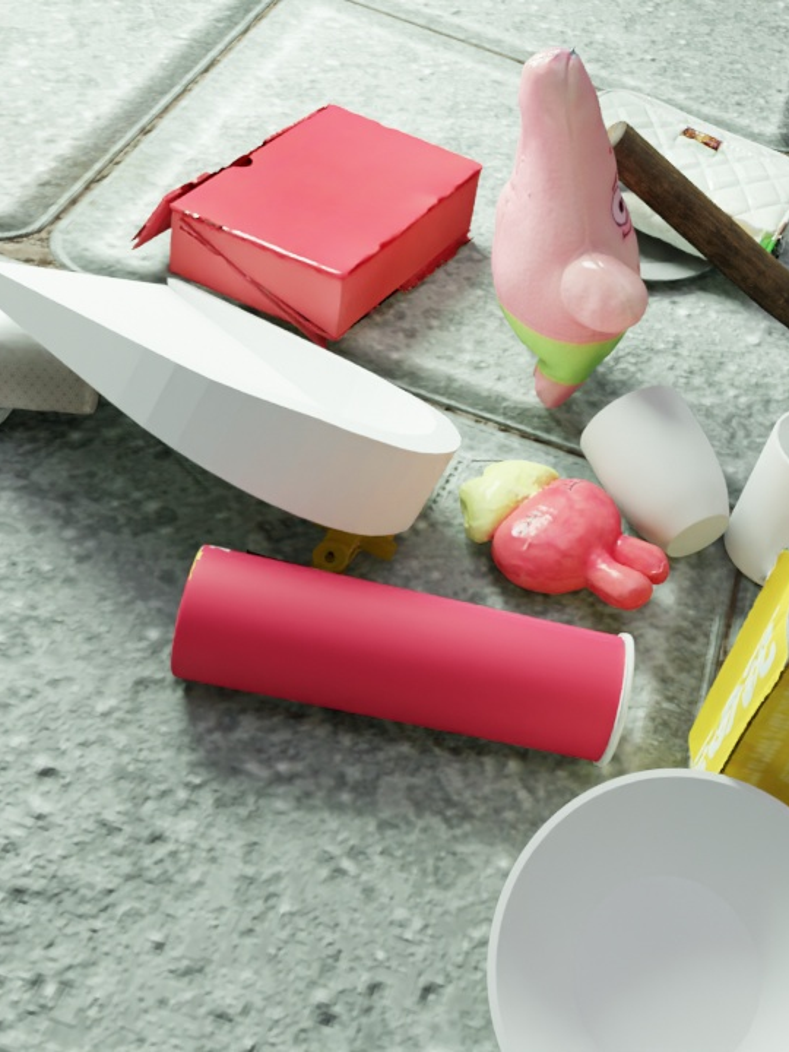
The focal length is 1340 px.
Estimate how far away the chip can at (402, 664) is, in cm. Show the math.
Edge pixels: (177, 609), (627, 700)
True span across the view ≈ 23.2 cm
Span in the image = √((627 − 177)² + (700 − 609)²) = 459 px
Depth = focal length × true span / span in the image = 1340 × 23.2 / 459 = 67.7 cm
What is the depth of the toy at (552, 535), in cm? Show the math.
Edge pixels: (461, 503), (670, 572)
True span across the view ≈ 12.9 cm
Span in the image = √((670 − 461)² + (572 − 503)²) = 220 px
Depth = focal length × true span / span in the image = 1340 × 12.9 / 220 = 78.6 cm
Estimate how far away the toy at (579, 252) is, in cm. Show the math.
Edge pixels: (525, 65), (602, 361)
True span across the view ≈ 19.1 cm
Span in the image = √((602 − 525)² + (361 − 65)²) = 306 px
Depth = focal length × true span / span in the image = 1340 × 19.1 / 306 = 83.6 cm
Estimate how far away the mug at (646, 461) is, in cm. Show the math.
Edge pixels: (613, 400), (706, 546)
True span across the view ≈ 10.8 cm
Span in the image = √((706 − 613)² + (546 − 400)²) = 173 px
Depth = focal length × true span / span in the image = 1340 × 10.8 / 173 = 83.7 cm
